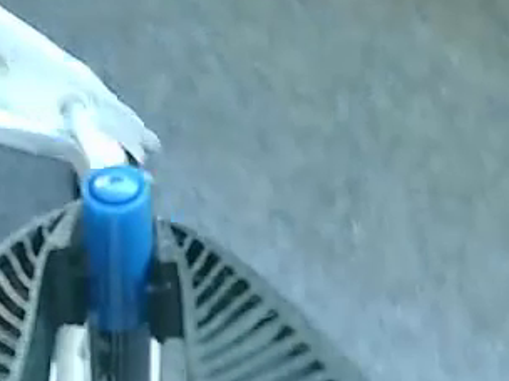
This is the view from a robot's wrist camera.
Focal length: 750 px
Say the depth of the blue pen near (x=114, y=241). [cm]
Close to 11.7 cm.
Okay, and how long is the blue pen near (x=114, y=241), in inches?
I make the blue pen near (x=114, y=241) about 1.1 in.
